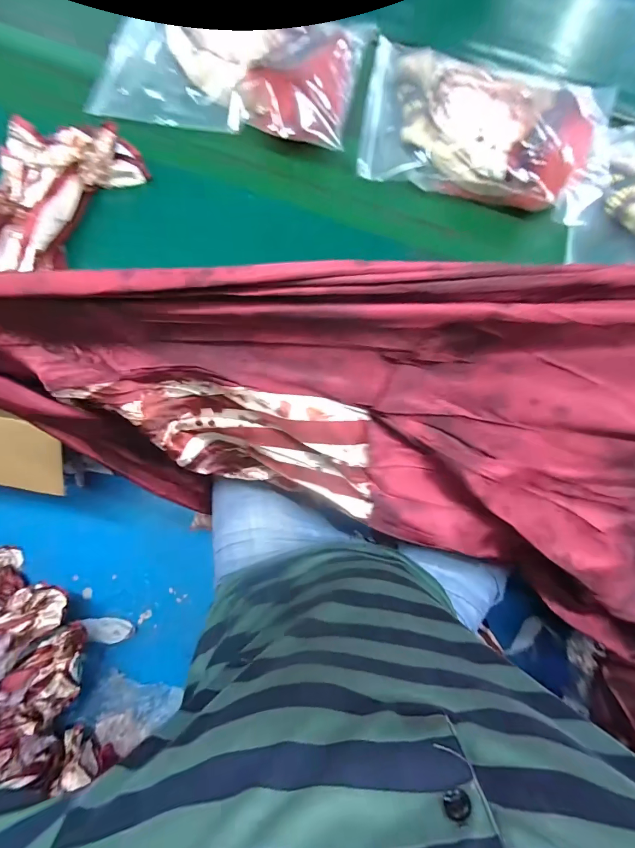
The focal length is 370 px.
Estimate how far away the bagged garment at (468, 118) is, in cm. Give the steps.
Edge pixels: (364, 105), (608, 162)
Actual span ~ 37.3 cm
Apparent span = sqrt((608 - 364)**2 + (162 - 105)**2) = 251 px
Depth = focal length * actual span / apparent span = 370 * 37.3 / 251 = 55.0 cm
